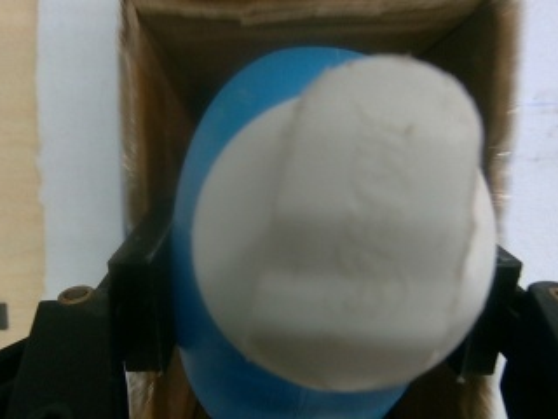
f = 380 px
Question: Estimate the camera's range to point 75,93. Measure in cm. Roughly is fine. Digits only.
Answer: 25

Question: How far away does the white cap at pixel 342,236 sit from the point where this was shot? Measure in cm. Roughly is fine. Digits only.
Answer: 6

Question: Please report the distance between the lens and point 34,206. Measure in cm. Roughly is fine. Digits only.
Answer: 26

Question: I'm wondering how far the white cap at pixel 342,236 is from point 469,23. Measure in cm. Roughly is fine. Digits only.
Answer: 9

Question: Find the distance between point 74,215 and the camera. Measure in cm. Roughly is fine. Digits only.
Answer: 26

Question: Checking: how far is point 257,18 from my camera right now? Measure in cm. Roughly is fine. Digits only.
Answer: 8

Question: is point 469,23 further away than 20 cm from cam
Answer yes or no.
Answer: No

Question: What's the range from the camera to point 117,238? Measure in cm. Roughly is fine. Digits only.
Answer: 26

